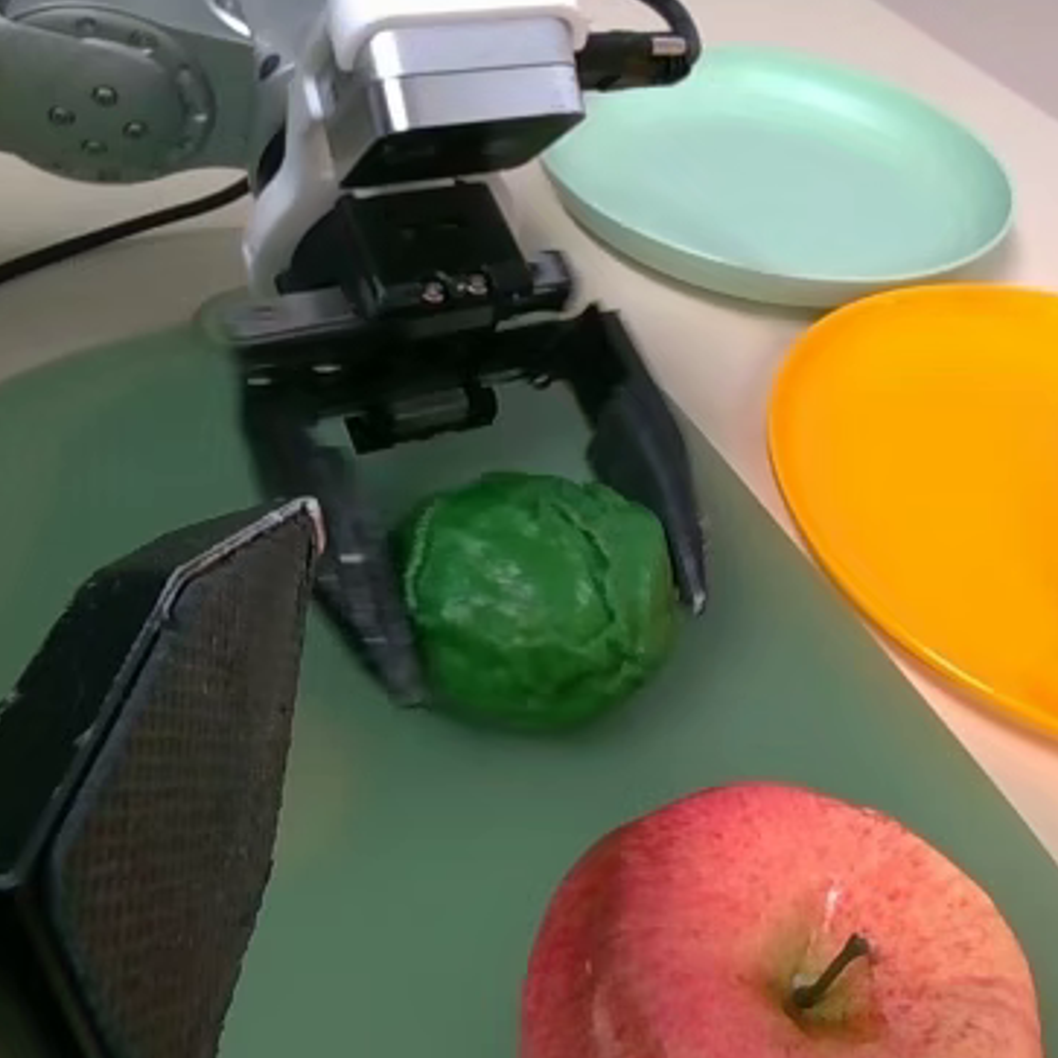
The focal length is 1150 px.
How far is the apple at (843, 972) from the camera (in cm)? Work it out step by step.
True span: about 7.4 cm
Endpoints: (529, 972), (1027, 972)
Apparent span = 1027 - 529 = 498 px
Distance from the camera = focal length * true span / apparent span = 1150 * 7.4 / 498 = 17.1 cm
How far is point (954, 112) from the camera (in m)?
0.577
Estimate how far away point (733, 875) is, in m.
0.171
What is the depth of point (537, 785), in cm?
24.7
